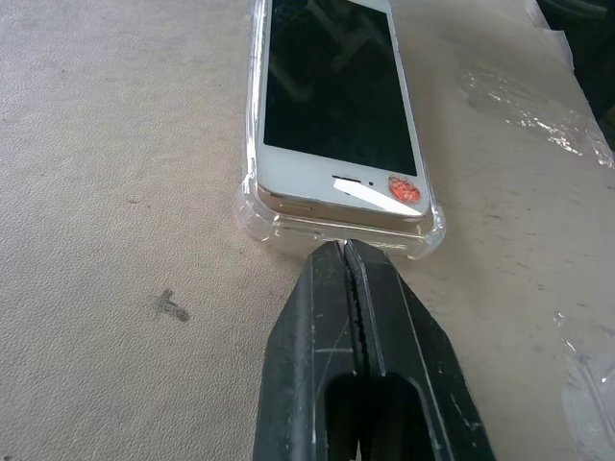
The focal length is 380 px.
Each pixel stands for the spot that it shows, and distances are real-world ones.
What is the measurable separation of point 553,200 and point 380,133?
0.088 meters

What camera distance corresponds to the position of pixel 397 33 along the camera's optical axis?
7.78 inches

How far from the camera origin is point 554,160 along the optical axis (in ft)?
0.585

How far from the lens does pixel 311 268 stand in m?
0.086

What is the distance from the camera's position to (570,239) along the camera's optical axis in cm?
14.6

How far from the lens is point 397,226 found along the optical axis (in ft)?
0.370

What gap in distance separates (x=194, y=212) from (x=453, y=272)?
80mm

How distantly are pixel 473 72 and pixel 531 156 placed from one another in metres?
0.059

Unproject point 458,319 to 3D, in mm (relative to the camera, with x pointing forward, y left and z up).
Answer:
(108, -43, -25)

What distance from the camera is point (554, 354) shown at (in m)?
0.111

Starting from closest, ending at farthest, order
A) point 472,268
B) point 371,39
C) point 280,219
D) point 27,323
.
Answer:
point 27,323
point 280,219
point 472,268
point 371,39

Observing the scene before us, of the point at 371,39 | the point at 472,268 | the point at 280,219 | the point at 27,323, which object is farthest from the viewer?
the point at 371,39

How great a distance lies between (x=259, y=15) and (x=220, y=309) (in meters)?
0.111

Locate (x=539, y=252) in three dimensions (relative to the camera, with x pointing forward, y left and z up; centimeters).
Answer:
(13.5, -8.4, -0.8)

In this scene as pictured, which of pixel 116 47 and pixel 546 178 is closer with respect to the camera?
pixel 116 47

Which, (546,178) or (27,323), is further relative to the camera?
(546,178)

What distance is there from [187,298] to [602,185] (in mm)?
197

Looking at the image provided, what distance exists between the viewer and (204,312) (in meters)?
0.089

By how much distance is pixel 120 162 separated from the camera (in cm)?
10.5

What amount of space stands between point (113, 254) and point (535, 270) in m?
0.131

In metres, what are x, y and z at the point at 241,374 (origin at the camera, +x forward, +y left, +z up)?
(0.082, 0.014, -0.031)

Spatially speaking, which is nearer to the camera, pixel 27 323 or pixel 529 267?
pixel 27 323

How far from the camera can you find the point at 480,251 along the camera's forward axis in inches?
4.96
